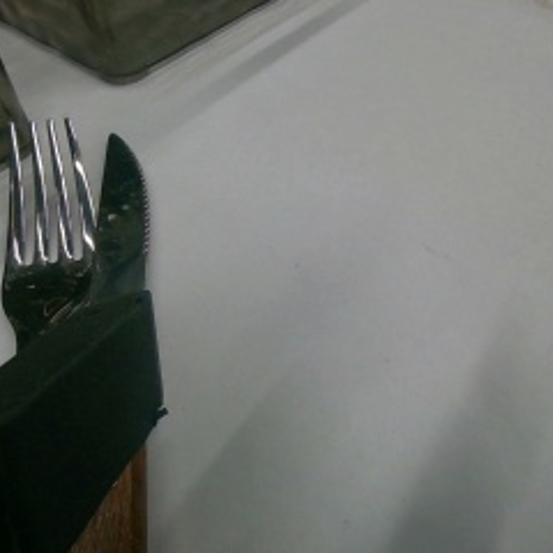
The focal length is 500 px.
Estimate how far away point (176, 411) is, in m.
0.123
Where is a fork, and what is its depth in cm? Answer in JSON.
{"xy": [47, 282], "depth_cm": 13.6}
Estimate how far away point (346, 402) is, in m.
0.129
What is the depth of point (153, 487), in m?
0.112
